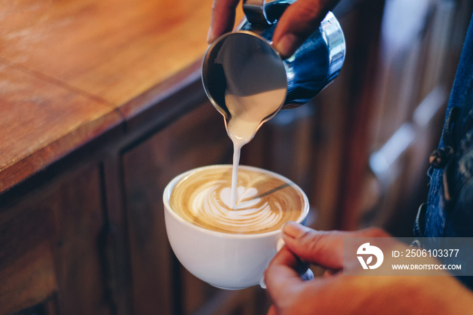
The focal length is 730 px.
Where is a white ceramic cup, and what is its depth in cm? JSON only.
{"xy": [222, 246], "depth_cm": 50.5}
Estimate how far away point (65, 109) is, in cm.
57.1
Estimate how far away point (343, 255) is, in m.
0.446
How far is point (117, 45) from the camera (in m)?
0.694
